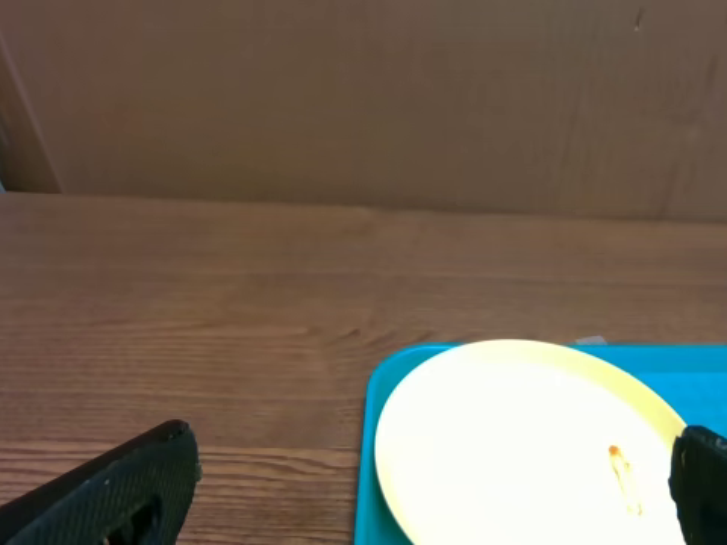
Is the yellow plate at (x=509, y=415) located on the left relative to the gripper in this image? no
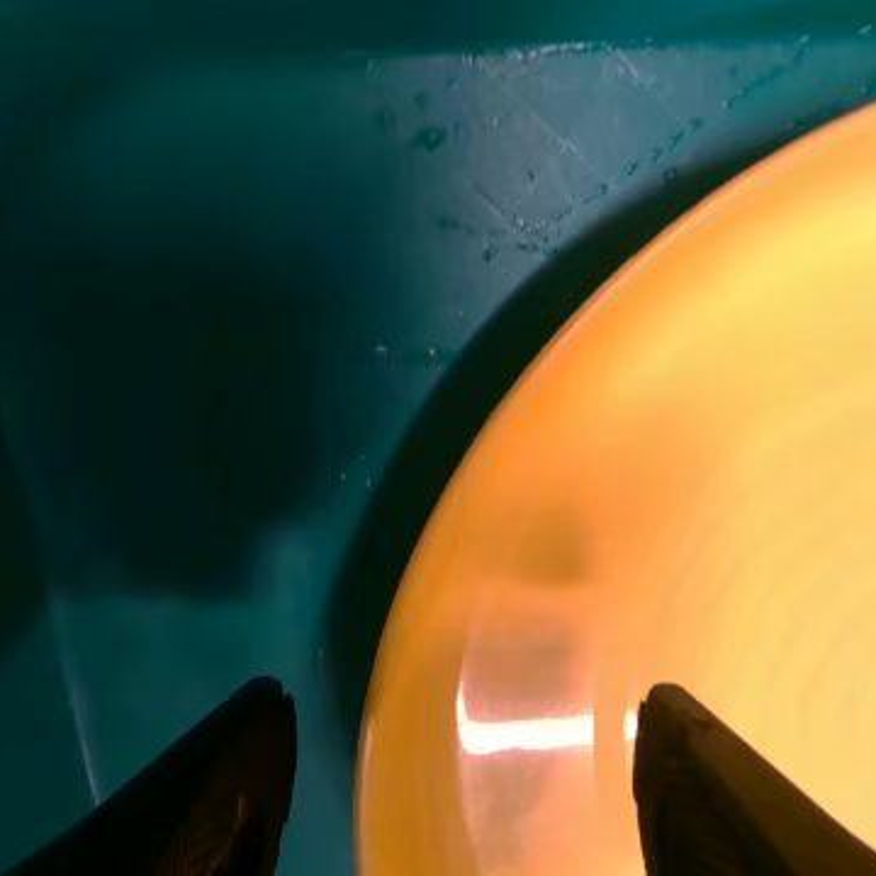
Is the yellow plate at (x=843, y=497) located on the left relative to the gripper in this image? no
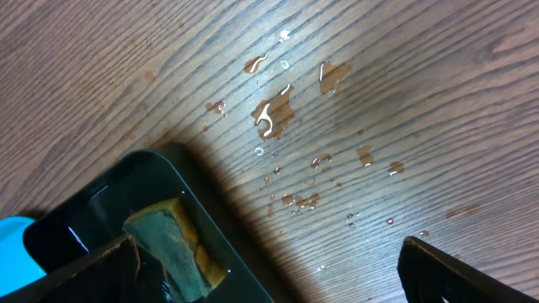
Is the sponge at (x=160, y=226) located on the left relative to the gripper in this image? yes
